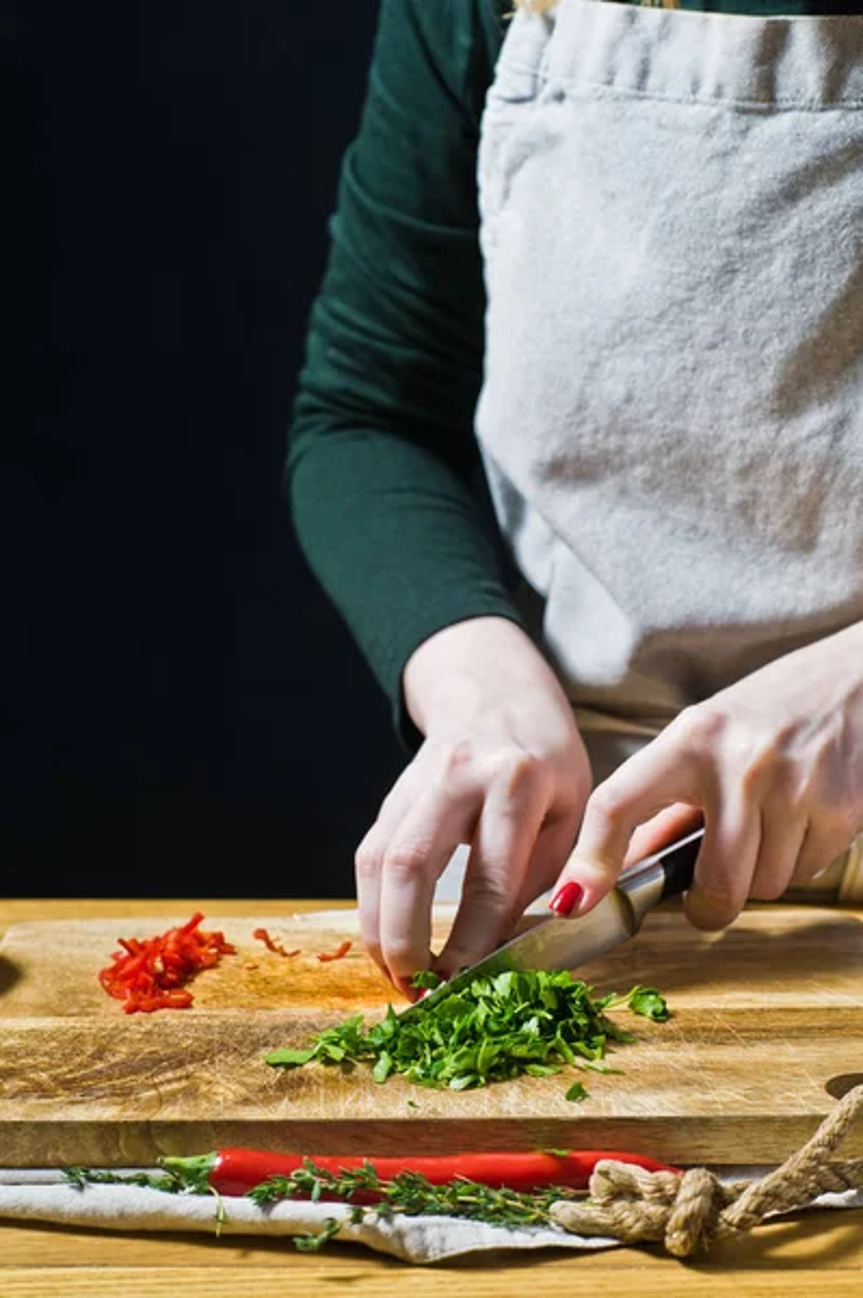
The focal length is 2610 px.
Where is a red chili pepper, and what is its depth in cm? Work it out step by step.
Position in the image: (433, 1167)
Edges: (165, 1167), (675, 1171)
Size in the image = √((675 - 165)² + (1171 - 1167)²) = 510 px
Actual size ≈ 17.1 cm
Depth = focal length × actual size / size in the image = 2610 × 17.1 / 510 = 87.5 cm
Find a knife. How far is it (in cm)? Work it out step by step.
Position in the image: (587, 929)
Edges: (401, 1017), (697, 857)
Size in the image = √((697 - 401)² + (1017 - 857)²) = 336 px
Actual size ≈ 13.2 cm
Depth = focal length × actual size / size in the image = 2610 × 13.2 / 336 = 102.5 cm
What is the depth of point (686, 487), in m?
1.10
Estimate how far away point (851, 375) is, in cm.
106.5
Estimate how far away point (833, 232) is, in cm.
105.3
